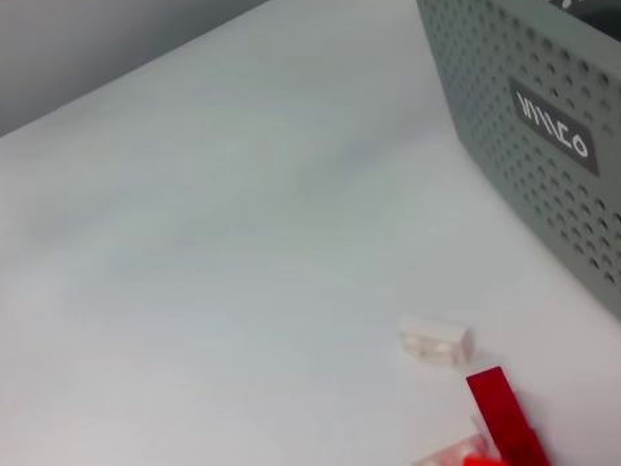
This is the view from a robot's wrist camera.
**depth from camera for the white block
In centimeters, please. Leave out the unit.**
36.3

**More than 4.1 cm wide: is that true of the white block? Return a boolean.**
False

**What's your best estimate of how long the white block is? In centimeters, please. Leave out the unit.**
3.4

